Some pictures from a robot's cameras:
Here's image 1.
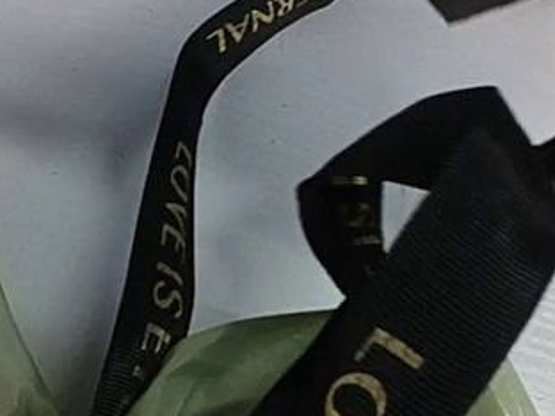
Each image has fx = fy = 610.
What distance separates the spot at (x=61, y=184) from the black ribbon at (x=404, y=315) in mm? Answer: about 135 millimetres
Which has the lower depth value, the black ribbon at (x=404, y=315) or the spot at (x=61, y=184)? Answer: the black ribbon at (x=404, y=315)
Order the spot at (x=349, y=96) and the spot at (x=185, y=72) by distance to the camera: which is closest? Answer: the spot at (x=185, y=72)
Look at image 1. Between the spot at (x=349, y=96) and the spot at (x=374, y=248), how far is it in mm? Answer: about 93 millimetres
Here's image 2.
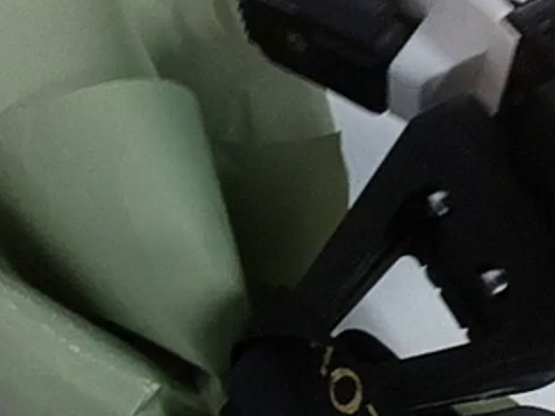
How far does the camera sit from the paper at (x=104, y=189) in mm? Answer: about 149 millimetres
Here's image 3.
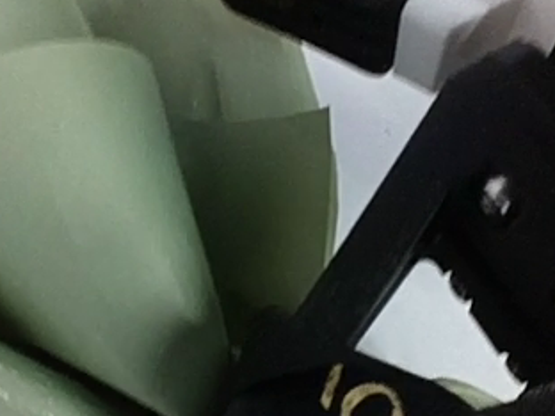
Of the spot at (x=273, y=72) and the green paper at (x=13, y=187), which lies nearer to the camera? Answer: the green paper at (x=13, y=187)
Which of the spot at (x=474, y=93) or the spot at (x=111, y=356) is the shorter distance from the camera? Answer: the spot at (x=474, y=93)
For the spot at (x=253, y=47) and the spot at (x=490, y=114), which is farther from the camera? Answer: the spot at (x=253, y=47)
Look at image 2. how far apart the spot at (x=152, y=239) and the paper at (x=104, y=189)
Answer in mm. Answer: about 18 millimetres
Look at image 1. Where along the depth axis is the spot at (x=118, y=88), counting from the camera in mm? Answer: about 197 millimetres
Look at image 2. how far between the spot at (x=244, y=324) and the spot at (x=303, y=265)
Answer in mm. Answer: about 49 millimetres
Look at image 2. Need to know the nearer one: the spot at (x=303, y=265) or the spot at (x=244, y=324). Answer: the spot at (x=244, y=324)
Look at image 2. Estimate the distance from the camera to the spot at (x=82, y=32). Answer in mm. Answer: about 171 millimetres
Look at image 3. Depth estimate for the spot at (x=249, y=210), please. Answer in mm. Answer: about 171 millimetres
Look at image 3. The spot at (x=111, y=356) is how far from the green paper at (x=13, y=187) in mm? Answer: about 38 millimetres
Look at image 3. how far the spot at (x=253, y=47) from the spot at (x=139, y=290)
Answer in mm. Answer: about 113 millimetres
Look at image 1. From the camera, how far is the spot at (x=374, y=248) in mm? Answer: about 131 millimetres
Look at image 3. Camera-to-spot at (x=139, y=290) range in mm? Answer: about 114 millimetres
